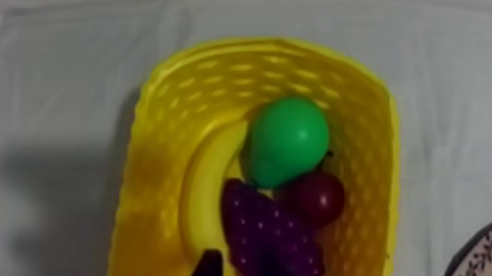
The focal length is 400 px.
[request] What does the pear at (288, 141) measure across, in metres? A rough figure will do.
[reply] 0.08
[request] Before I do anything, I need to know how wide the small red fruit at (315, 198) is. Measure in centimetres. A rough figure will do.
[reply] 5
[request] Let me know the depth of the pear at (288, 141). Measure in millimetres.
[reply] 311
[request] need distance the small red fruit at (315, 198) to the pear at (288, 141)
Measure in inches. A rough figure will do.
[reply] 2
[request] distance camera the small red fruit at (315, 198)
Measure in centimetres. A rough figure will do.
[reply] 31
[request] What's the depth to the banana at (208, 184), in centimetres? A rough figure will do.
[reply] 33
